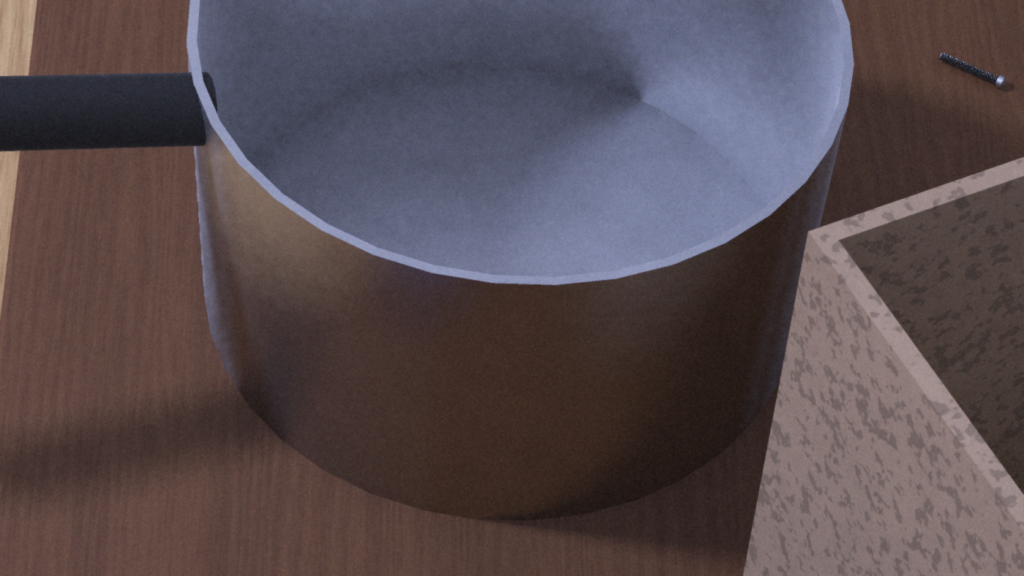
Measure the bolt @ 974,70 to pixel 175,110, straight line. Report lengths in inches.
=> 13 inches
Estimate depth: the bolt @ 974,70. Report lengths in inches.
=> 44 inches
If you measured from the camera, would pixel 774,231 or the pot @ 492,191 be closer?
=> pixel 774,231
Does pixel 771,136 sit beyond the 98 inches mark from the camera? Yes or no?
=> no
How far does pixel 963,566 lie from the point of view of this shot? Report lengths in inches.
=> 29 inches
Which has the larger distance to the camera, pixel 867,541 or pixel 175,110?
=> pixel 175,110
